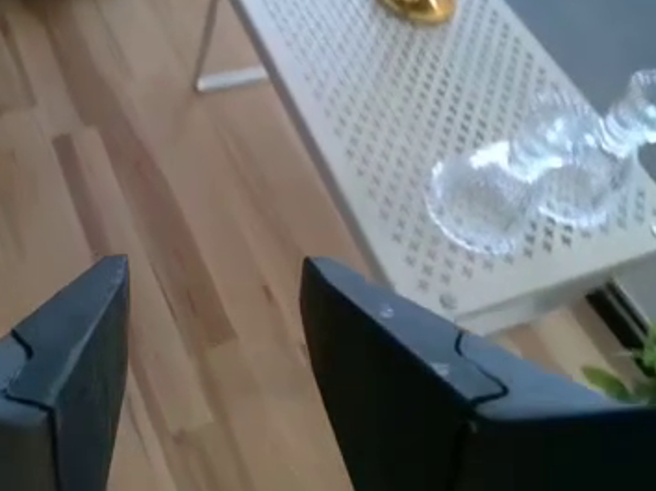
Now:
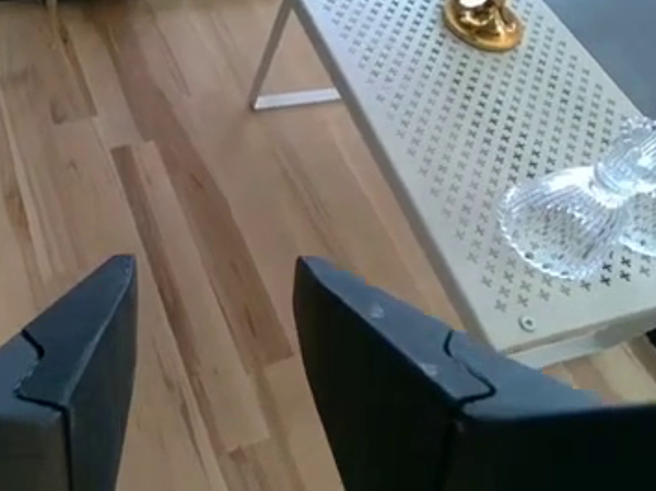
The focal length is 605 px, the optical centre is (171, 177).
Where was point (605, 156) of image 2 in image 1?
[518, 131]
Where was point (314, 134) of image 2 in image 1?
[258, 113]
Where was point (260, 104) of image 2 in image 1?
[203, 85]
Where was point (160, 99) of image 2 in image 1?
[101, 84]
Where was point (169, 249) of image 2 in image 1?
[111, 237]
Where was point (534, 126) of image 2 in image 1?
[464, 99]
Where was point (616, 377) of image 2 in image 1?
[556, 343]
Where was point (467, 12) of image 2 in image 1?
out of view
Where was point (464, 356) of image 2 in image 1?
on the gripper
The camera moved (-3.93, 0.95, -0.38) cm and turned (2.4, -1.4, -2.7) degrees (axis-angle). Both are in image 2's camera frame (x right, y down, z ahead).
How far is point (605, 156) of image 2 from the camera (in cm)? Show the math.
Same point in image 1: (518, 131)
Lens distortion: small
Without the rotation = (518, 131) rotated by (-2.4, 1.4, 2.7) degrees = (539, 173)
Parallax in x = 539 − 605 = -66 px
Pixels from centre = 539 − 171 = 368 px
Depth = (focal length × move right − pixels from centre × move ahead) / parallax = (605 × (-3.93) − 368 × (-0.38)) / (-66) = (-2377.65 − (-139.84)) / (-66) = -2237.81 / (-66) = 33.9 cm
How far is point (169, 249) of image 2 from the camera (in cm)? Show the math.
Same point in image 1: (111, 237)
Lens distortion: small
Without the rotation = (111, 237) rotated by (-2.4, 1.4, 2.7) degrees = (122, 260)
Parallax in x = 122 − 169 = -47 px
Pixels from centre = 122 − 171 = -49 px
Depth = (focal length × move right − pixels from centre × move ahead) / parallax = (605 × (-3.93) − (-49) × (-0.38)) / (-47) = (-2377.65 − 18.62) / (-47) = -2396.27 / (-47) = 51.0 cm
